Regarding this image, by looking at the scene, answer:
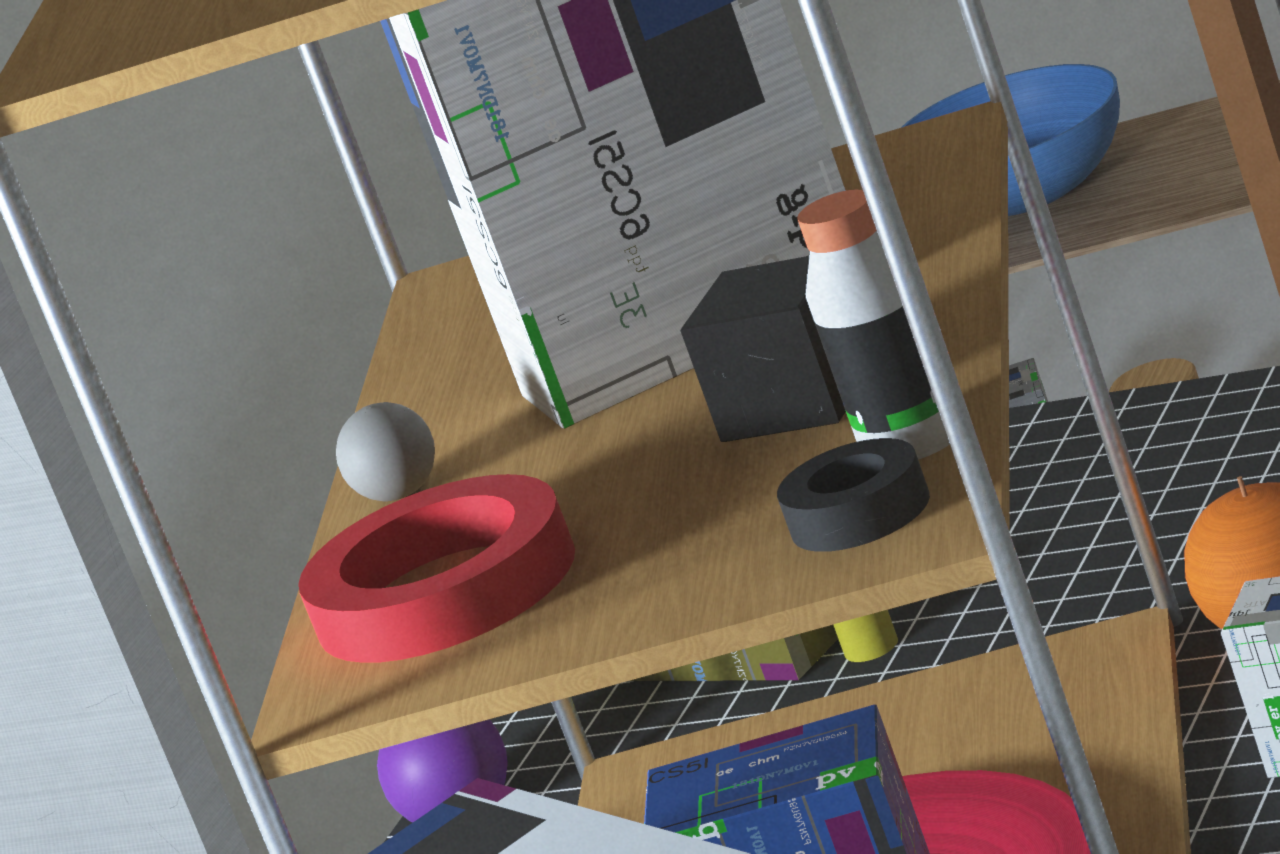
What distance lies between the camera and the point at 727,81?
201.1cm

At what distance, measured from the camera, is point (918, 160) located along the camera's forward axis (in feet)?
7.17

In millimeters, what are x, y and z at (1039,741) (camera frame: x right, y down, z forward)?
(192, 151, 2240)

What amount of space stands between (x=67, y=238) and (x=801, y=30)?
958mm

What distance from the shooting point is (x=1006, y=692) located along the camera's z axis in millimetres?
2299

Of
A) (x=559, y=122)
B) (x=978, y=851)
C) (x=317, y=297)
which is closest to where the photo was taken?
(x=559, y=122)

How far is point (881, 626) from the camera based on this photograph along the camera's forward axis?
240.7cm

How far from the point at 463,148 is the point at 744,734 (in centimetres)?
48.3

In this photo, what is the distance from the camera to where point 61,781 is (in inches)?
142.26

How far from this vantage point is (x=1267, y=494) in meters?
2.26

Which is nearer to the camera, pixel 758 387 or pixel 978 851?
pixel 758 387

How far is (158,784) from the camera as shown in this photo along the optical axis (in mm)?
3580

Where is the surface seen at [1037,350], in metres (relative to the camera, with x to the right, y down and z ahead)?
(0.375, -0.072, 4.391)

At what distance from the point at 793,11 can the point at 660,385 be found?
11.805 feet

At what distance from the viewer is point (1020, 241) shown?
376.9 centimetres

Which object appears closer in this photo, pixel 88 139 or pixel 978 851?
pixel 978 851

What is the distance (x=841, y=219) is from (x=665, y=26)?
0.19 metres

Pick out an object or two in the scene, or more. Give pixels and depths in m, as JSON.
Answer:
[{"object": "cube", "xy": [761, 353], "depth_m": 1.926}]
